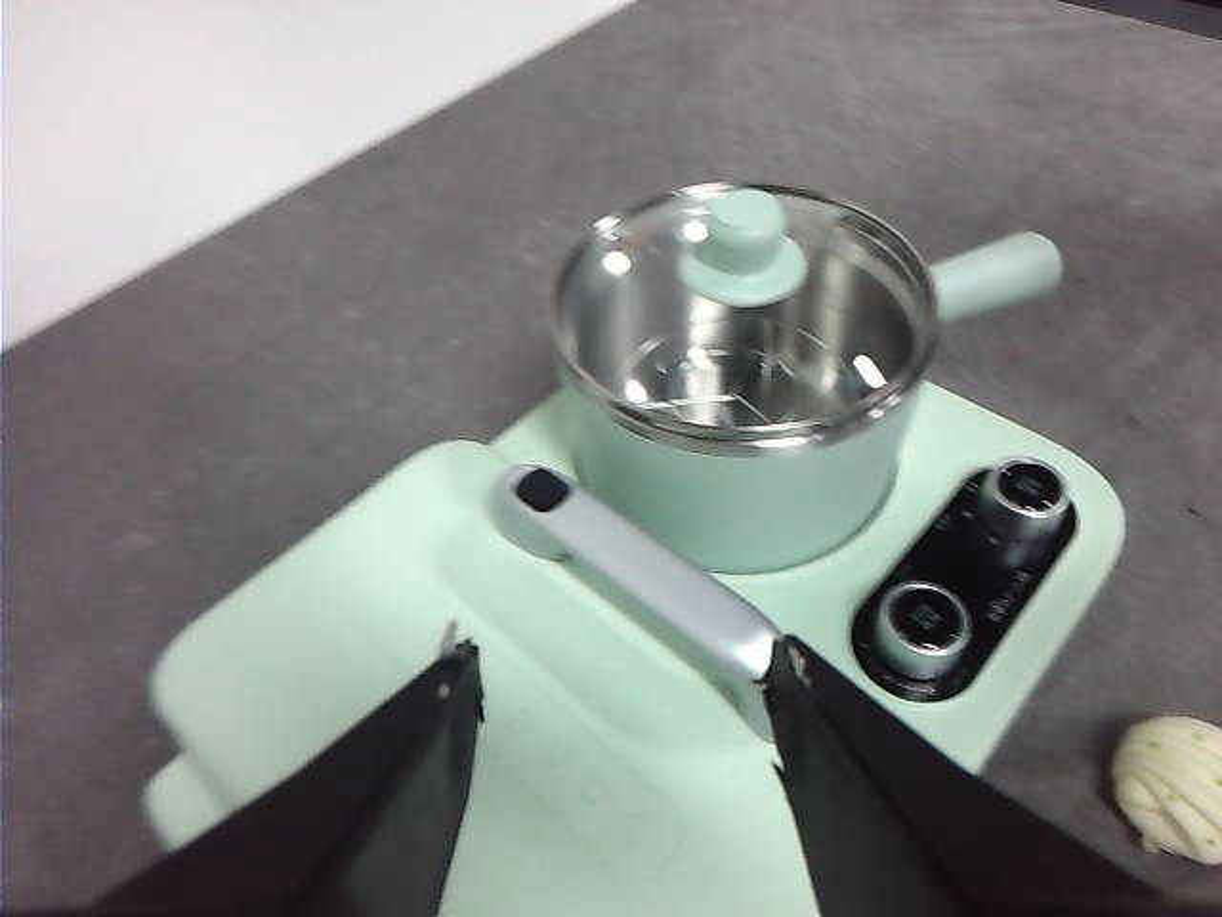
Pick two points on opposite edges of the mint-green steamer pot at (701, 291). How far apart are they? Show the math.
Physical span ≈ 17.5 cm
Edges: (754, 569), (824, 198)
Apparent span = sqrt((824 - 754)^2 + (569 - 198)^2) = 378 px
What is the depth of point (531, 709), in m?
0.31
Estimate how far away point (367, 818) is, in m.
0.08
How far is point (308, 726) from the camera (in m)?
0.31
